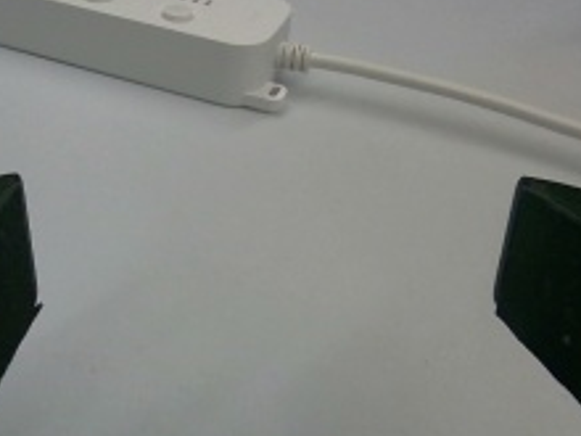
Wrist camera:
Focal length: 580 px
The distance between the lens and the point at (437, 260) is 21 centimeters.
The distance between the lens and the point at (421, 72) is 34 centimeters.
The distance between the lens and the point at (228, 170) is 24 centimeters.
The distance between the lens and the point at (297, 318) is 18 centimeters.
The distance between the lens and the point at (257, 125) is 27 centimeters.
